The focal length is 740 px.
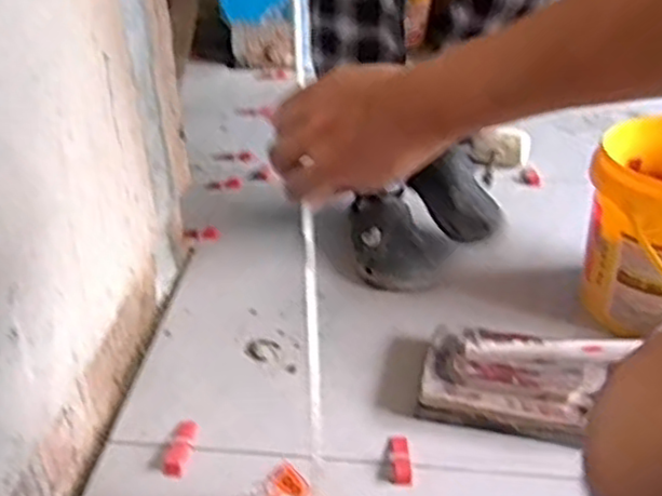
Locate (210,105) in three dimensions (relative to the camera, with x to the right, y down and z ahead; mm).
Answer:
(-296, -343, 1807)

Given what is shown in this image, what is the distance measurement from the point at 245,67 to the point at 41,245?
146.9 centimetres

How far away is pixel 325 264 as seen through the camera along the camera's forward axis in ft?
3.940

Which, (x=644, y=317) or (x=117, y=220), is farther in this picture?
(x=644, y=317)

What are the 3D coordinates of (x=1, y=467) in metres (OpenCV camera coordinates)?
(-0.297, 0.197, 0.633)

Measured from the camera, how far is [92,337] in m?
0.834

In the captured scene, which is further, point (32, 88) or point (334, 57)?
point (334, 57)

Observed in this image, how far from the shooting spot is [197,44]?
222.9cm

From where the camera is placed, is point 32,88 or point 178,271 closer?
point 32,88

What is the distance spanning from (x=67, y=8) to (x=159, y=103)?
291mm

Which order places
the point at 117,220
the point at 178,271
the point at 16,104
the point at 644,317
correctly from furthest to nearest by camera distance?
the point at 178,271 > the point at 644,317 > the point at 117,220 > the point at 16,104

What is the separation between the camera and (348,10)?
1.053 metres

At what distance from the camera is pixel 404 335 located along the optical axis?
1.061 m

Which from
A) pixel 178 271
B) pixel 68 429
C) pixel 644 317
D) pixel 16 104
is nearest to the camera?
pixel 16 104

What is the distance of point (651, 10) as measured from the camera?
1.361ft

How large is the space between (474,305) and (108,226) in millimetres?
562

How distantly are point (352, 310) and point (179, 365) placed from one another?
274mm

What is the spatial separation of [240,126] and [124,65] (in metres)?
0.832

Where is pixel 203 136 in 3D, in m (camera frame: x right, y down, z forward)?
(-0.290, -0.250, 1.679)

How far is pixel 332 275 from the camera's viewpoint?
1184 millimetres

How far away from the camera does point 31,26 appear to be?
0.687 m

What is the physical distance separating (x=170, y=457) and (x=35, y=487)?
0.559 ft

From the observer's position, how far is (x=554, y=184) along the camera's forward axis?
1.462 metres
